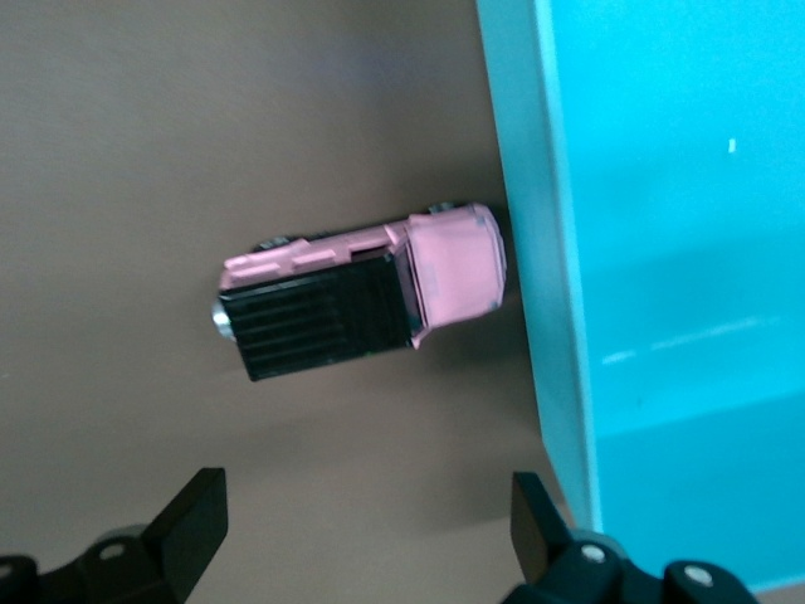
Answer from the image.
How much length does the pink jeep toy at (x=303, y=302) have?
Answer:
13.0 cm
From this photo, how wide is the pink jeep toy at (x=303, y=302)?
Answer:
5.5 cm
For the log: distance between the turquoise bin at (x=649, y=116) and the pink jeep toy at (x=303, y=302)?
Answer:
17.9 cm
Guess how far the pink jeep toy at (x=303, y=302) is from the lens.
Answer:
20.0 cm
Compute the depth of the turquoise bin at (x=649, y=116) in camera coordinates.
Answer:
22.3 cm
